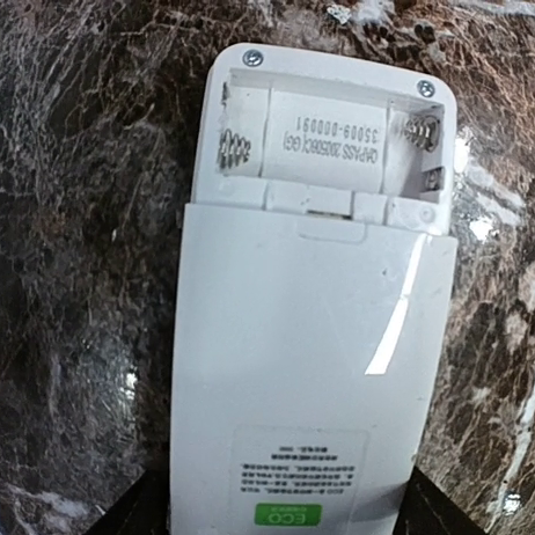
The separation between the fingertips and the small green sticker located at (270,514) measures 16 millimetres.
